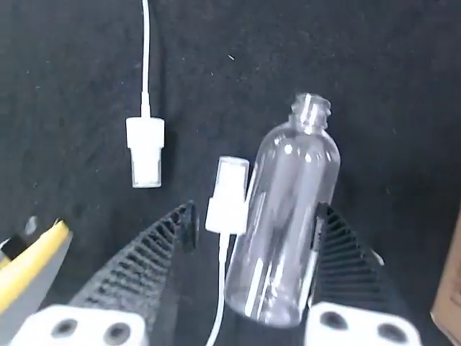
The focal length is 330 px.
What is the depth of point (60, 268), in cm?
21.7
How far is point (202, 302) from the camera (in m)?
0.194
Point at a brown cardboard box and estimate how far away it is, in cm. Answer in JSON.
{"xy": [445, 313], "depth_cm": 15.0}
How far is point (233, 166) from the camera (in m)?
0.182
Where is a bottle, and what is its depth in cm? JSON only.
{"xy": [297, 166], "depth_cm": 16.7}
